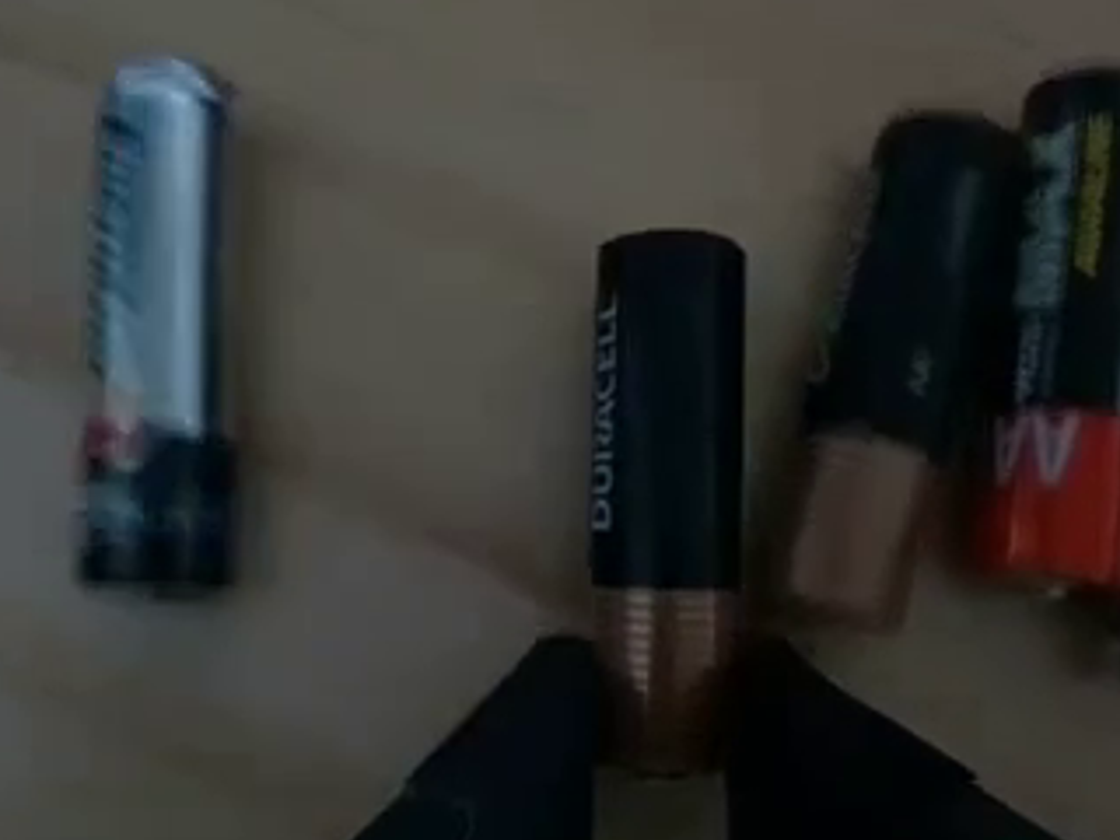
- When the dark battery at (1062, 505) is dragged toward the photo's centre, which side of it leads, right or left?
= left
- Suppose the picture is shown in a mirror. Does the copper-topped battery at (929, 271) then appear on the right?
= no
